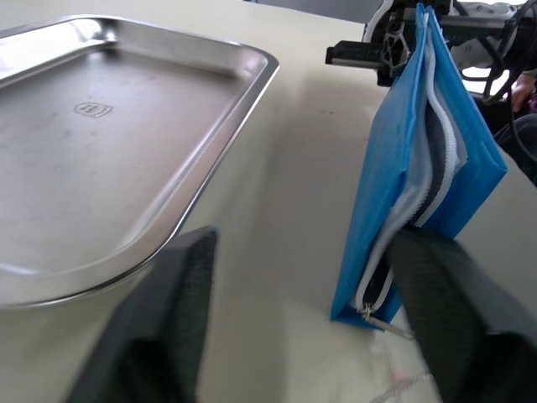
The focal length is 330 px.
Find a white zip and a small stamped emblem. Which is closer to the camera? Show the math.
White zip: pixel (381, 243), depth ≈ 9.4 cm
Small stamped emblem: pixel (93, 110), depth ≈ 24.7 cm
Depths: 9.4 < 24.7
Closer to the camera: white zip
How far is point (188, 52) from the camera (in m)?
0.335
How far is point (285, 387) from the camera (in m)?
0.122
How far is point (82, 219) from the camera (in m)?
0.165
